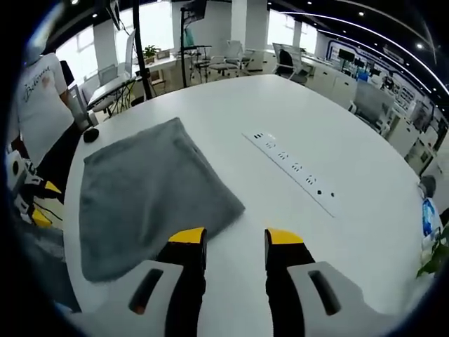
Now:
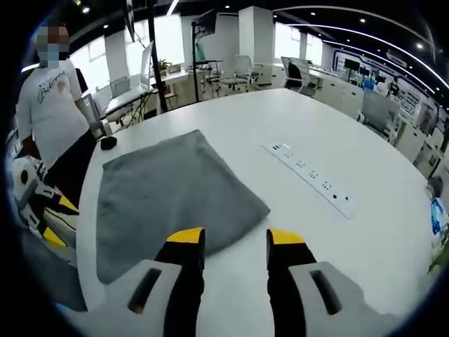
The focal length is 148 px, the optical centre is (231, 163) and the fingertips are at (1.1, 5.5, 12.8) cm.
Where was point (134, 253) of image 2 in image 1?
[114, 250]
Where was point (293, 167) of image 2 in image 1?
[275, 158]
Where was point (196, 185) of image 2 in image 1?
[171, 178]
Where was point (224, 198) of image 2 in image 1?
[199, 192]
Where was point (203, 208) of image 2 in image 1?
[177, 202]
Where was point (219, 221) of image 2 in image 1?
[193, 217]
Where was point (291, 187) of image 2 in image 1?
[271, 181]
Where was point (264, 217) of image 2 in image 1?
[239, 213]
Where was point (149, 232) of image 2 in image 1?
[126, 227]
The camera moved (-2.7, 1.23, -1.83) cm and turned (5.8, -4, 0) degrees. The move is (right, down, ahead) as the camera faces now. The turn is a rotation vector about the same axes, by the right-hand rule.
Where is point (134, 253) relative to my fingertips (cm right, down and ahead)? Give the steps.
Same point in image 1: (114, 250)
Lens distortion: too large to triangulate
Depth by eye ≈ 18.2 cm
Right of the camera ≈ -17.2 cm
Down from the camera ≈ 15.9 cm
Offset = (right, down, depth) - fingertips = (-17.2, 15.9, 18.2) - (1.1, 5.5, 12.8) = (-18.3, 10.4, 5.4) cm
Is that point where the fingertips would close? no
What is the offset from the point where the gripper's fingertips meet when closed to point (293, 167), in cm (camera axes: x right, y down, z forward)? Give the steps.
Same point in image 1: (275, 158)
Lens distortion: small
With the camera's turn undone = (275, 158) rotated by (-5.8, 4, 0) degrees = (287, 173)
Shift in x = 287 - 293 = -6 px, too small to triangulate
Depth by eye ≈ 33.1 cm
Right of the camera ≈ 14.7 cm
Down from the camera ≈ 0.9 cm
Offset = (right, down, depth) - fingertips = (14.7, 0.9, 33.1) - (1.1, 5.5, 12.8) = (13.6, -4.6, 20.3) cm
Is that point where the fingertips would close? no
